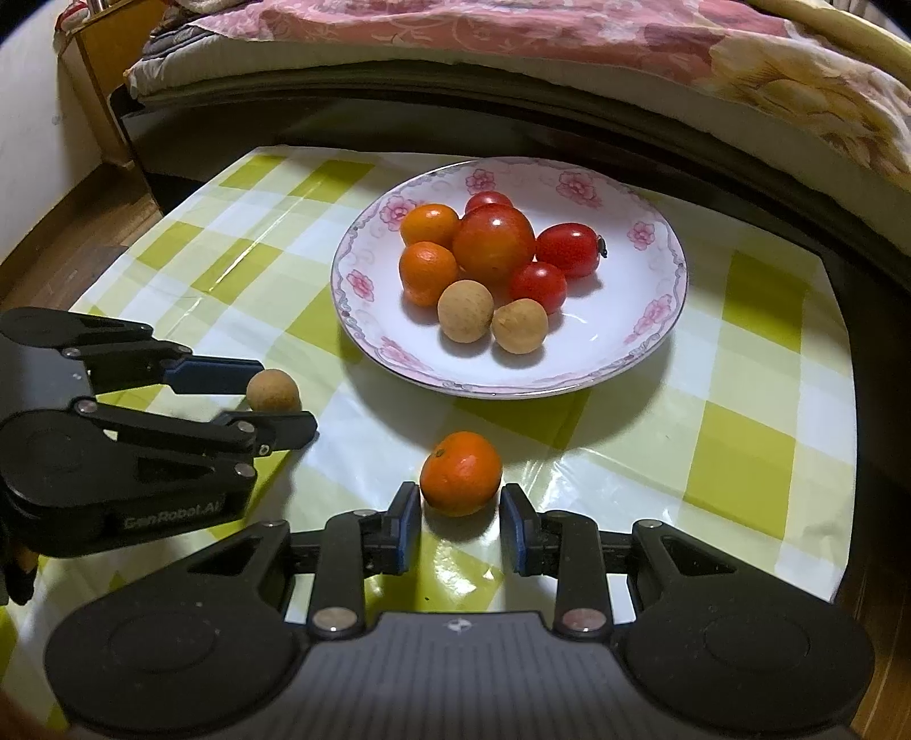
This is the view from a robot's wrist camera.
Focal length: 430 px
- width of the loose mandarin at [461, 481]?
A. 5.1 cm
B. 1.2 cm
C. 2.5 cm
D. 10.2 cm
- C. 2.5 cm
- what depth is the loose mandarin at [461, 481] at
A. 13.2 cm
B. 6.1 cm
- A. 13.2 cm
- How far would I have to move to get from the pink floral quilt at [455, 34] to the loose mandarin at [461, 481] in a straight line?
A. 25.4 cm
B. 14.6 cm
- A. 25.4 cm
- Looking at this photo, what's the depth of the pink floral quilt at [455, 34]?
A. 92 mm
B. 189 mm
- B. 189 mm
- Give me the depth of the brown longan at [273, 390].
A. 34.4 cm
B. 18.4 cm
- B. 18.4 cm
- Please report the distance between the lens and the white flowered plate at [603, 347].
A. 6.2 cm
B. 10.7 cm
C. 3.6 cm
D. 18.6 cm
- D. 18.6 cm
